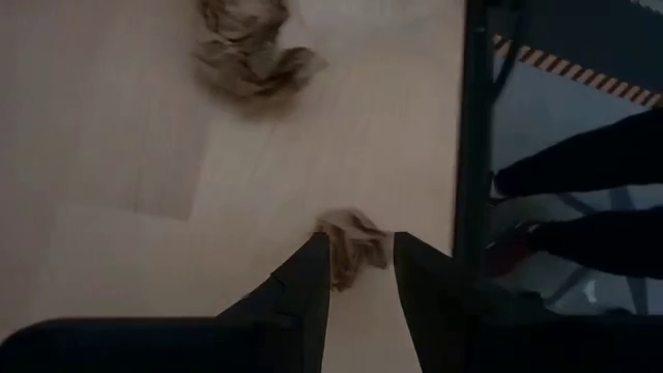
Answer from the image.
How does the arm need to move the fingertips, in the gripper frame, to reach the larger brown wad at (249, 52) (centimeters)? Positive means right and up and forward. (-4.3, 6.1, 4.4)
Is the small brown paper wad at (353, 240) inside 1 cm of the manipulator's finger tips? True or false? false
